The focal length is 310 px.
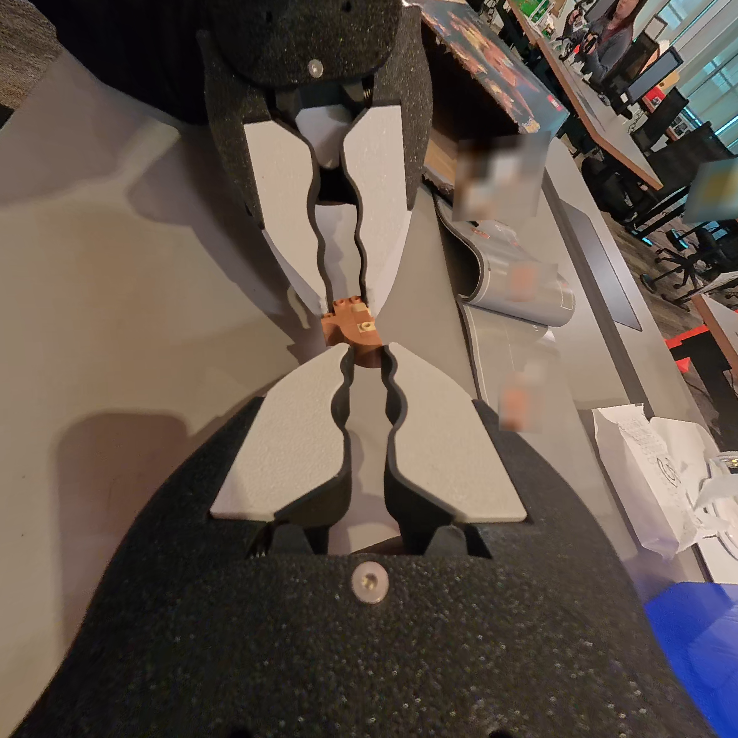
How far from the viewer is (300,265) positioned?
0.148 meters

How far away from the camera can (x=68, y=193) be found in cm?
17.3

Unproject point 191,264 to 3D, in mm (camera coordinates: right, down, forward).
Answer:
(-108, -64, 189)

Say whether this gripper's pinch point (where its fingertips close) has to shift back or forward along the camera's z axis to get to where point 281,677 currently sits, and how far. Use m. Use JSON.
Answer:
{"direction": "back", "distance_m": 0.104}

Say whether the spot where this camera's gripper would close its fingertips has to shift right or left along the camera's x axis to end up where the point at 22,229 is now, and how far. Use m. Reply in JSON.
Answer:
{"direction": "left", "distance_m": 0.174}

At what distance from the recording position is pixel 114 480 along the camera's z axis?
5.24 inches

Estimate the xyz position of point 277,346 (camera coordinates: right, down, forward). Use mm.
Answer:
(-57, -14, 193)

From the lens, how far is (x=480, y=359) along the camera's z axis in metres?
0.269

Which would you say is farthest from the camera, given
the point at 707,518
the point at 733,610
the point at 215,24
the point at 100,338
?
the point at 707,518

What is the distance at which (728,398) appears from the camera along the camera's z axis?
1.265 m

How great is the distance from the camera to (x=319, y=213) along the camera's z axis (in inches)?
10.13

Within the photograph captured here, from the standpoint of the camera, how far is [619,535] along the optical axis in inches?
10.37

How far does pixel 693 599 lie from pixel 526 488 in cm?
29.6

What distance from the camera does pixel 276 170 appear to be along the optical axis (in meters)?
0.136

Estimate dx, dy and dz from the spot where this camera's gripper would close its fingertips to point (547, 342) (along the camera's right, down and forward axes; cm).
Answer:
(18.9, -1.9, 18.5)

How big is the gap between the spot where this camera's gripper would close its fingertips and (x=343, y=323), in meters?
0.018

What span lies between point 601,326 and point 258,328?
44.0 cm

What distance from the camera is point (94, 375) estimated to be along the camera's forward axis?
0.145 metres

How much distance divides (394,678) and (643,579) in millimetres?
337

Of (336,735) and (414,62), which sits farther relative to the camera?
(414,62)

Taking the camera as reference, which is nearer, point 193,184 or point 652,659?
point 652,659

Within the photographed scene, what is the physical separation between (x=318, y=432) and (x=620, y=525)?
0.322 m

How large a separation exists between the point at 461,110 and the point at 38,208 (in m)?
0.562

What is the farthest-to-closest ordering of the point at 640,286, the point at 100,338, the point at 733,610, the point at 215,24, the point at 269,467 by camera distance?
the point at 640,286, the point at 733,610, the point at 100,338, the point at 215,24, the point at 269,467

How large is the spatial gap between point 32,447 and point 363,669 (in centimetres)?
16.0

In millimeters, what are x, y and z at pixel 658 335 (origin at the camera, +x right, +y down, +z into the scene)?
(464, -53, 496)

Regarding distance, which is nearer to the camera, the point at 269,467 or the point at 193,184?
the point at 269,467
